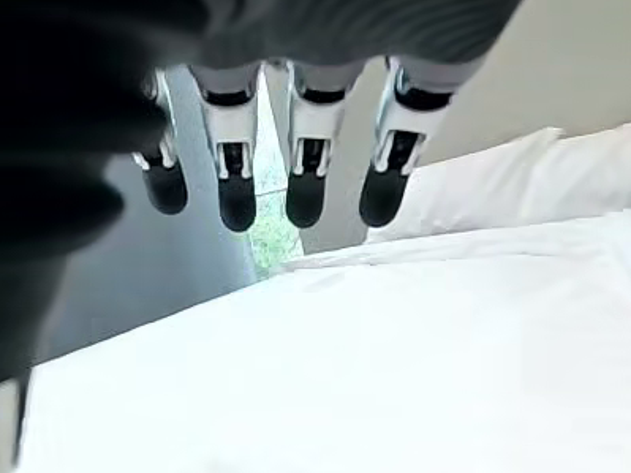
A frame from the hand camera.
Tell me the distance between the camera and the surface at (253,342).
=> Around 26.1 inches
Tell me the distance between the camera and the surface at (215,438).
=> Around 17.9 inches
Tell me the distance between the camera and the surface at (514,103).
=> Around 42.8 inches
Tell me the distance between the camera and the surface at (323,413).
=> Around 18.2 inches
